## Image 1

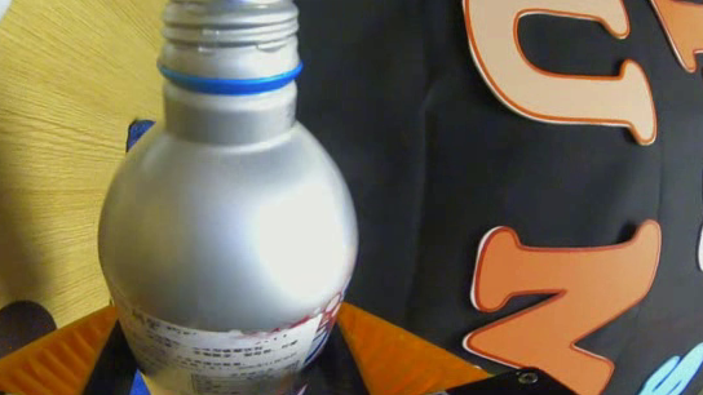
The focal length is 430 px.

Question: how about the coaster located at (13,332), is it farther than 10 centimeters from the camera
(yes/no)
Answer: yes

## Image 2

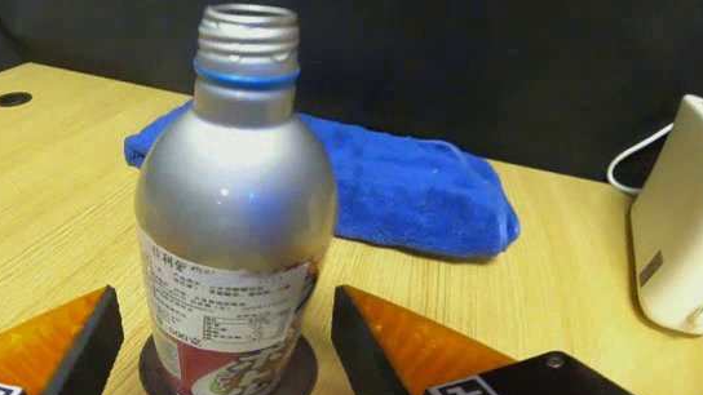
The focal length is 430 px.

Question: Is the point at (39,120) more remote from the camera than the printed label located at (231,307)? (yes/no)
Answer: yes

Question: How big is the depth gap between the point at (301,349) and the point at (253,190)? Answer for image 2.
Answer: 10.9 centimeters

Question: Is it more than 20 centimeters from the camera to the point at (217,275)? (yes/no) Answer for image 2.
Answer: no

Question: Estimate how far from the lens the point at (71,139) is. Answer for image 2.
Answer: 31.2 centimeters

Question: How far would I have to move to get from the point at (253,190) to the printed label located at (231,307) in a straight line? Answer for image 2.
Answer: 3.9 centimeters

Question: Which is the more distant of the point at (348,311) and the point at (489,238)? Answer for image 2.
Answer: the point at (489,238)

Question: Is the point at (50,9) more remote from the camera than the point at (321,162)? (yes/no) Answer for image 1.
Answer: yes

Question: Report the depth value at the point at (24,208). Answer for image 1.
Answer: 19.0 centimeters

